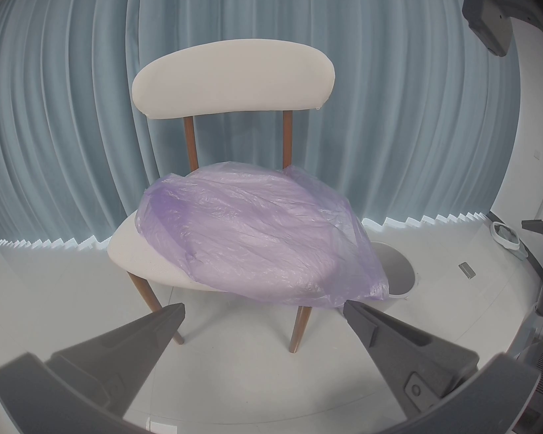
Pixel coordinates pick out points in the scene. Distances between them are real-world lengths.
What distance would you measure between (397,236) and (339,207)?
0.924m

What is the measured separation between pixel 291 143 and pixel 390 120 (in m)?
0.506

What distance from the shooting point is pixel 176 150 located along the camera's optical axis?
0.599 m

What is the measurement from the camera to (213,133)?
23.19 inches

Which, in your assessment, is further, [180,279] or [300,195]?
[300,195]

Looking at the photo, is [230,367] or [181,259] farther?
[230,367]

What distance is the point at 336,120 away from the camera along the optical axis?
2.036 ft

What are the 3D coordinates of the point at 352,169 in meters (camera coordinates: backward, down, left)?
(-0.800, -0.238, -0.406)

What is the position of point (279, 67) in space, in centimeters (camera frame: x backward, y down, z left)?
(-32.3, -34.9, -2.4)

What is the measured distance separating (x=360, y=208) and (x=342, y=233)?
0.745 metres

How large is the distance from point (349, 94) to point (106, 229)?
140.9 cm

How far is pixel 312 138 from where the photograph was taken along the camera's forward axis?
0.657m

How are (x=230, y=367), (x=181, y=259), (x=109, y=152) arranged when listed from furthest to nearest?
1. (x=109, y=152)
2. (x=230, y=367)
3. (x=181, y=259)

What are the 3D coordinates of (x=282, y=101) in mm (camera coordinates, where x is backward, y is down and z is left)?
(-392, -298, -32)

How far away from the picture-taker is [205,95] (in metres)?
0.358

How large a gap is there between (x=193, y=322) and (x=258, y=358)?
26.5 centimetres

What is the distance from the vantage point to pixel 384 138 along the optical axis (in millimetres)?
650

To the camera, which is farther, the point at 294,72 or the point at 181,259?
the point at 294,72

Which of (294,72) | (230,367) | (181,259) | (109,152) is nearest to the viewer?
(181,259)

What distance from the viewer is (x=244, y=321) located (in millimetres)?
544

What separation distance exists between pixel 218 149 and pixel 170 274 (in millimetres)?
554

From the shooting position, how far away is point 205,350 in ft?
1.457

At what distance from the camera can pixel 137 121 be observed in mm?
461
